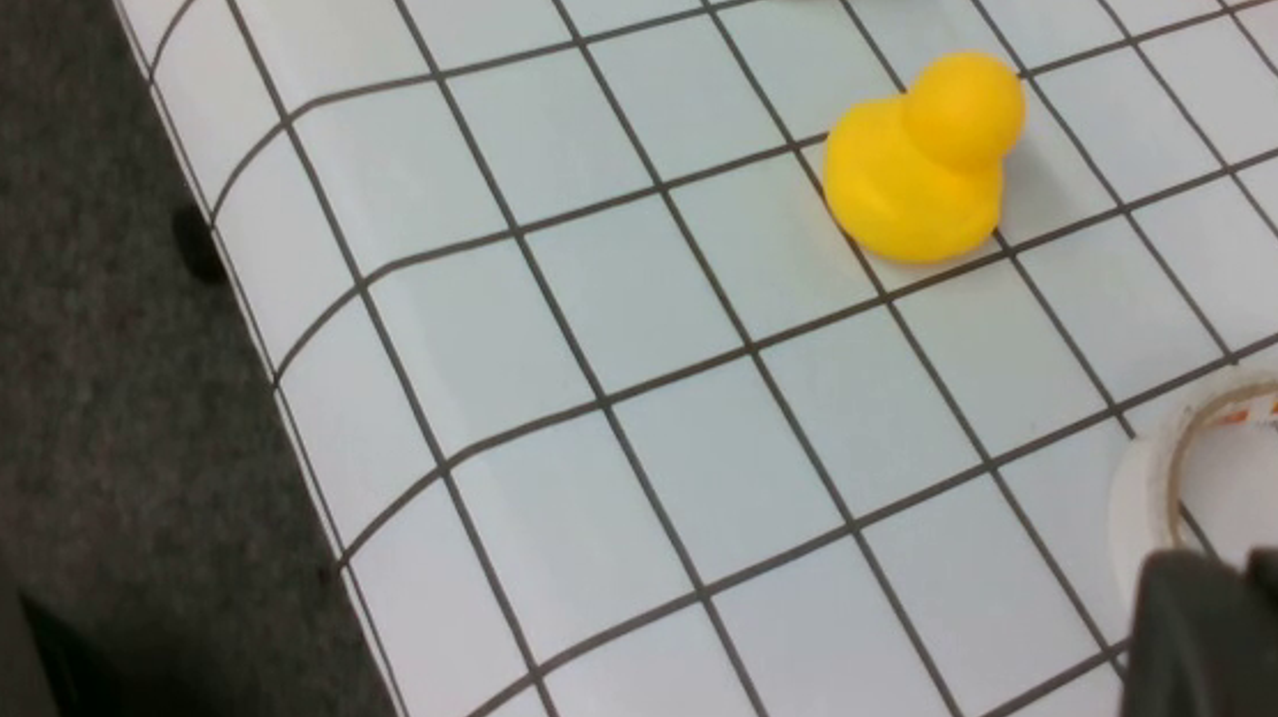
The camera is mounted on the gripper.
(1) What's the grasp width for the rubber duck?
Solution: approximately 4.5 centimeters
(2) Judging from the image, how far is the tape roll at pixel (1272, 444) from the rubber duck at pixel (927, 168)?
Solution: approximately 11.1 centimeters
